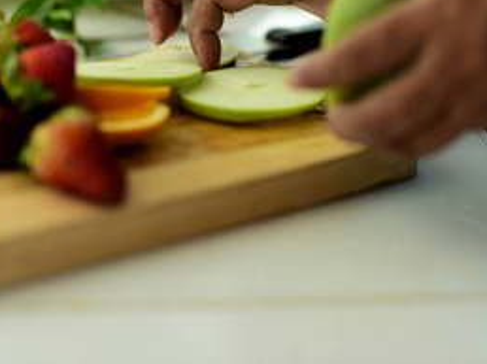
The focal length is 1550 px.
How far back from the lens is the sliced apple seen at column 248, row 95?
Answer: Looks like 83.8 centimetres.
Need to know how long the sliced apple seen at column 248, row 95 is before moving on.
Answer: Around 7.8 centimetres, longest side.
